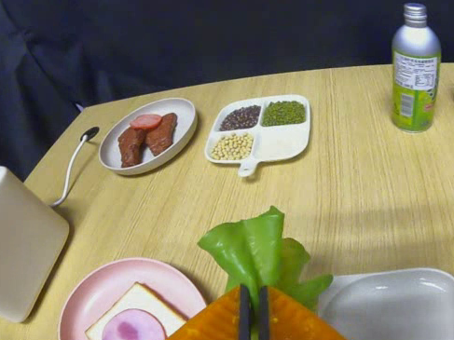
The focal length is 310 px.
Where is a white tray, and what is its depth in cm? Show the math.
Position in the image: (282, 140)
Opposite edges: (206, 143), (310, 129)
Apparent size = sqrt((310 - 206)^2 + (143 - 129)^2) = 105 px
Real size: about 16.2 cm
Depth = focal length * real size / apparent size = 310 * 16.2 / 105 = 47.8 cm
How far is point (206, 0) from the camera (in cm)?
58.8
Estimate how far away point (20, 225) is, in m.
0.313
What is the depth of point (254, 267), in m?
0.146
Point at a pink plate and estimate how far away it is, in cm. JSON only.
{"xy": [108, 281], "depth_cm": 31.1}
